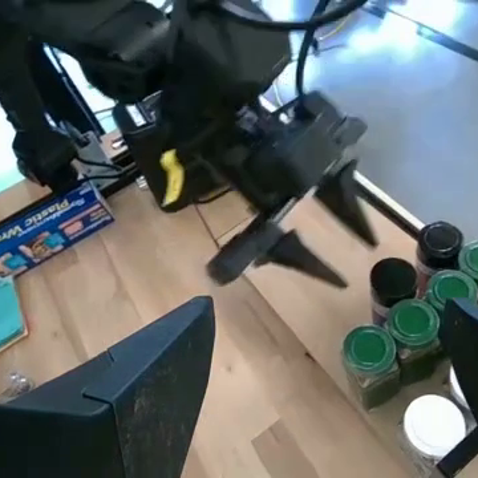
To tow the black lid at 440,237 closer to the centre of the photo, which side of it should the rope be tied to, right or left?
Left.
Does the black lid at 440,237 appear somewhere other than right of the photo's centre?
No.
